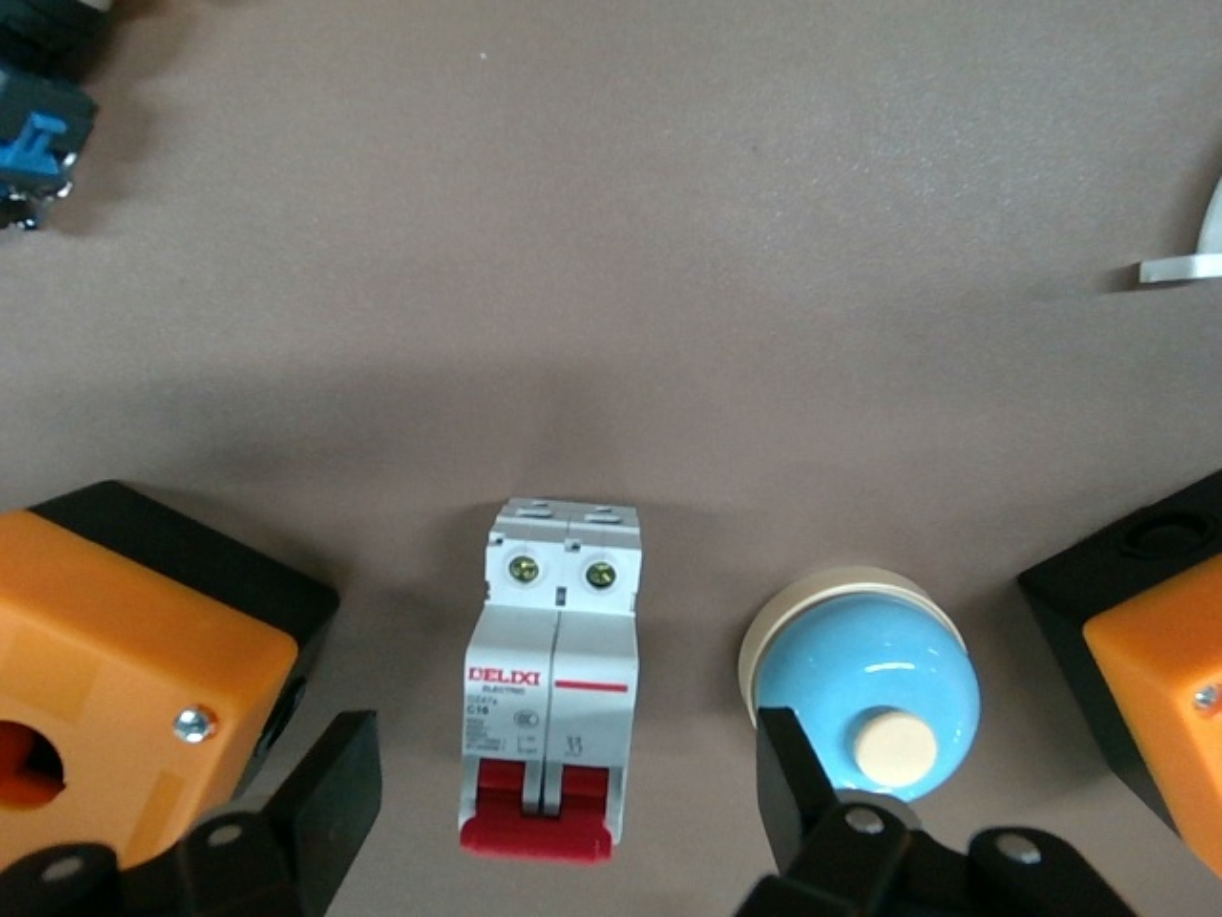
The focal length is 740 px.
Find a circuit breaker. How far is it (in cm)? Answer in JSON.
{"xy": [554, 679], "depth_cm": 15.1}
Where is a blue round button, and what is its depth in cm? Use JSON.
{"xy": [858, 688], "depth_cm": 18.2}
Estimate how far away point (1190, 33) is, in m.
0.182
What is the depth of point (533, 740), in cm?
15.3
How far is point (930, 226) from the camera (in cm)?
19.2
